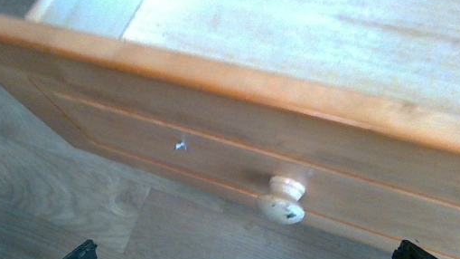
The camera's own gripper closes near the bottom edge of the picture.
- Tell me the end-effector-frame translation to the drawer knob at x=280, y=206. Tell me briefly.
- You'd move 2.5 centimeters right, 3.3 centimeters down and 6.4 centimeters forward.
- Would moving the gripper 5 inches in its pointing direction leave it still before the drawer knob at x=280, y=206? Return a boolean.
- false
